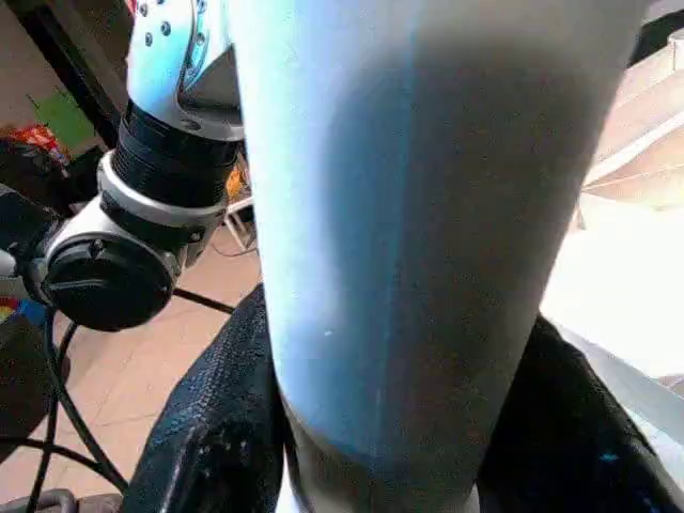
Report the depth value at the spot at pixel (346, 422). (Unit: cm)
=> 6.3 cm
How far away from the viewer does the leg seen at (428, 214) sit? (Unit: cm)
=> 4.3 cm
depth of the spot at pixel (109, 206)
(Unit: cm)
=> 23.6 cm
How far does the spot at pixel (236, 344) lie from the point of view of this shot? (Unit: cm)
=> 7.5 cm
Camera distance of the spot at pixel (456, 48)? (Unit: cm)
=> 3.5 cm
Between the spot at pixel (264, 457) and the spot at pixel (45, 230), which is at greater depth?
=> the spot at pixel (45, 230)
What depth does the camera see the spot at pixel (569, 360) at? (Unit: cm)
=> 7.5 cm
